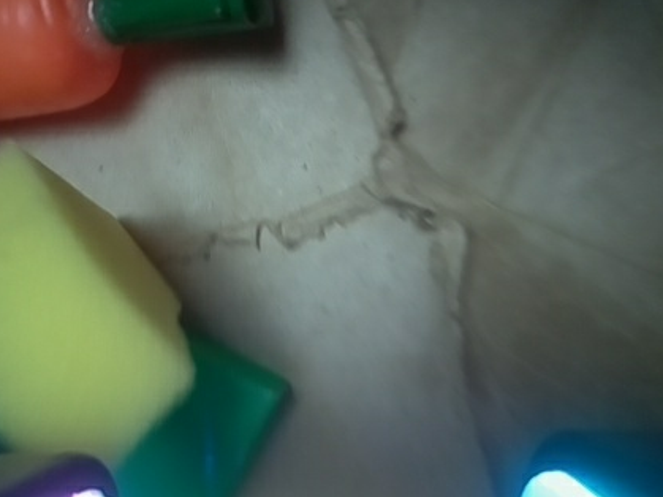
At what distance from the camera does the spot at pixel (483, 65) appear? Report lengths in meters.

0.099

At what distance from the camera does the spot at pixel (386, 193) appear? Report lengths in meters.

0.103

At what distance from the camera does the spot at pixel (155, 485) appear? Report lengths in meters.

0.095

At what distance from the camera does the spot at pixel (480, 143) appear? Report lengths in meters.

0.100

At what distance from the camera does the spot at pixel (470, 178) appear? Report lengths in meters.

0.100

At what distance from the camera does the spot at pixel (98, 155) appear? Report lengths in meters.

0.116

